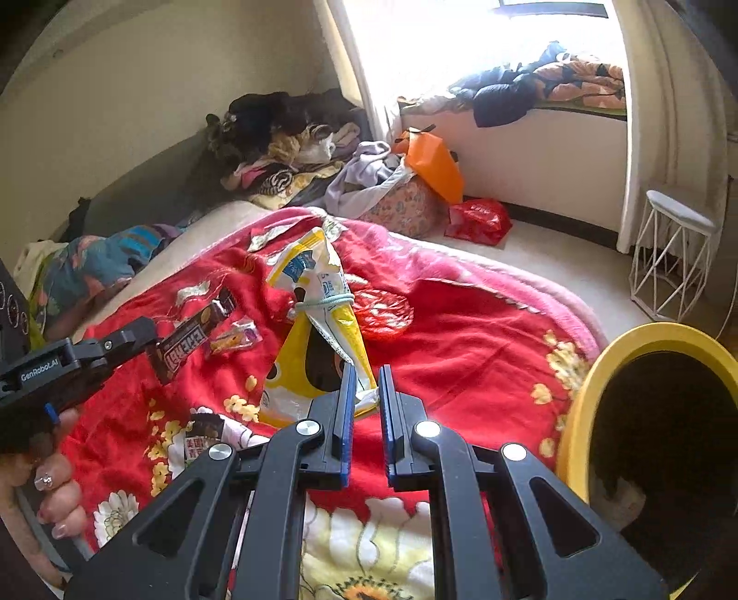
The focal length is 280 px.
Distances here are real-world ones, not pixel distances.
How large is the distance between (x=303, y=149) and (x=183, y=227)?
35.92 inches

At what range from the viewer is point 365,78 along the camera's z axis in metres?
1.347

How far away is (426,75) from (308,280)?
220.8 cm

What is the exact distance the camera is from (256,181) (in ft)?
5.015

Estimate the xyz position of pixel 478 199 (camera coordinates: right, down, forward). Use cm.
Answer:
(62.0, -58.2, 142.4)

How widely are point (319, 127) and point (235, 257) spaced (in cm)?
131.5

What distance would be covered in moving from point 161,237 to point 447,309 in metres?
1.598

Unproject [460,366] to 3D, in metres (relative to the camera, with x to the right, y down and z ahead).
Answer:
(0.079, 0.053, 0.226)

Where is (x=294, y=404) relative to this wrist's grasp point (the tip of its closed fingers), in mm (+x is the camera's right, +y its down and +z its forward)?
(-36, 12, -3)

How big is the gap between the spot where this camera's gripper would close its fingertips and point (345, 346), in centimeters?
2.0

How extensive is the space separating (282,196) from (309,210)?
0.933 m

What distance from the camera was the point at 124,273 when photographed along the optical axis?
3.295 ft

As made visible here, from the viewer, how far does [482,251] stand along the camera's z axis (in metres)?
1.285

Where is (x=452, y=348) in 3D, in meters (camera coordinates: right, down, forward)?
(0.077, 0.041, 0.247)

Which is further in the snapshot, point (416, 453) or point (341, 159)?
point (341, 159)

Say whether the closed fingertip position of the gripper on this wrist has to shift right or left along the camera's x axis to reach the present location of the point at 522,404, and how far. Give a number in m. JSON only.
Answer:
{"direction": "right", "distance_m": 0.117}

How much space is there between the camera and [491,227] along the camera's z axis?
127.9 cm

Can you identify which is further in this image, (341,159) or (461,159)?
(341,159)

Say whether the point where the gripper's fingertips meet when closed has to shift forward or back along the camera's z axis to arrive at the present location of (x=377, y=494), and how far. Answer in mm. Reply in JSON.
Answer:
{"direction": "forward", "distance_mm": 23}

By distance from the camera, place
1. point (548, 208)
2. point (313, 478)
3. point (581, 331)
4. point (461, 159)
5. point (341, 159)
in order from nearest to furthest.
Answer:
point (313, 478) → point (581, 331) → point (548, 208) → point (461, 159) → point (341, 159)

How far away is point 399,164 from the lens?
4.578ft

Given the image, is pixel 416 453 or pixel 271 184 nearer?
pixel 416 453

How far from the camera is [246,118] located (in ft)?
4.416

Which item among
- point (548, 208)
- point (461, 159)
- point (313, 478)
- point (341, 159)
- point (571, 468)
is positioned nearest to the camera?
point (313, 478)

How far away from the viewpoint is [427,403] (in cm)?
21.2

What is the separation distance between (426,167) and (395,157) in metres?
0.226

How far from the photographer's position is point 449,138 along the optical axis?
1412 millimetres
